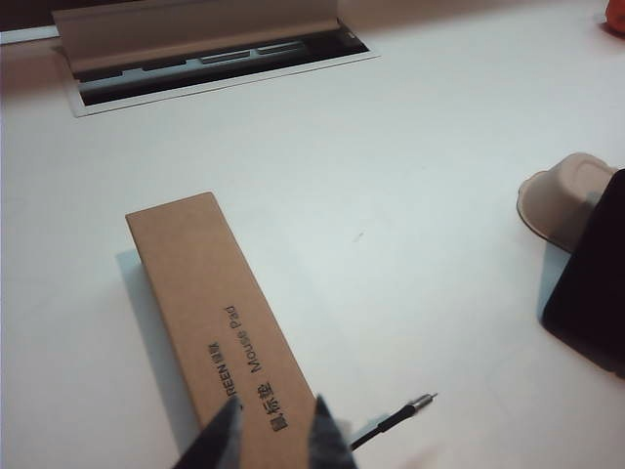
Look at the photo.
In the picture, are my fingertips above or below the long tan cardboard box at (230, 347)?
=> Below
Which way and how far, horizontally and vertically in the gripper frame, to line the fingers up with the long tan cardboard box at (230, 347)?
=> Left: 1.9 in, then down: 4.6 in
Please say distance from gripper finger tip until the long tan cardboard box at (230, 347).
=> About 7.6 in
